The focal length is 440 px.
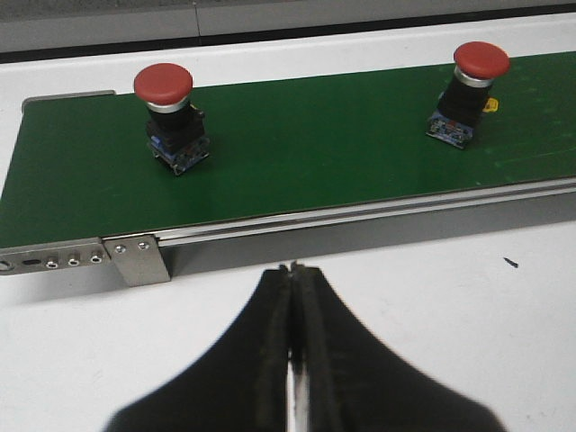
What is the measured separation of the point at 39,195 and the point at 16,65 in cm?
28.1

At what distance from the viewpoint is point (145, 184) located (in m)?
0.33

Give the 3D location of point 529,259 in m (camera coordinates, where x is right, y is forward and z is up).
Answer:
(0.205, 0.379, -0.054)

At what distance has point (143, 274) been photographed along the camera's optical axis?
0.34 meters

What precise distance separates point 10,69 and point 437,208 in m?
0.49

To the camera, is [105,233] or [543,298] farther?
[543,298]

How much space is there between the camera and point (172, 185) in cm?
32.9

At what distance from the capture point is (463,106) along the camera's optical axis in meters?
0.33

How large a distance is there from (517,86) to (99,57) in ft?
1.49

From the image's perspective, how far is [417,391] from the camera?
63mm

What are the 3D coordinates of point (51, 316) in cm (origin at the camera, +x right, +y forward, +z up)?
(-18.0, 33.8, -9.1)

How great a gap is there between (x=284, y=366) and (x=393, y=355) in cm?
1.9

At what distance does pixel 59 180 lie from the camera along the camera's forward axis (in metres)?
0.33

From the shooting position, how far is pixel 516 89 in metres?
0.40

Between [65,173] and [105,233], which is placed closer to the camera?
[105,233]

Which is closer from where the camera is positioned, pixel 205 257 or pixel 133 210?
pixel 133 210

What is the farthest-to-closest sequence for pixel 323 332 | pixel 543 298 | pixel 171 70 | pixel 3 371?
1. pixel 543 298
2. pixel 3 371
3. pixel 171 70
4. pixel 323 332

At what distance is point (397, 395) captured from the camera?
62 mm

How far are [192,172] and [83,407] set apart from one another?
0.582ft

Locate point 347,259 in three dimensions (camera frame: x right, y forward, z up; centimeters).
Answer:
(5.0, 37.6, -5.4)

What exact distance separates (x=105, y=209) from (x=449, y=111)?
265mm

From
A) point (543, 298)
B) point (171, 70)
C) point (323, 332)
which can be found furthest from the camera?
point (543, 298)

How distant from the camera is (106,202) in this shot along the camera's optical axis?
0.32 m
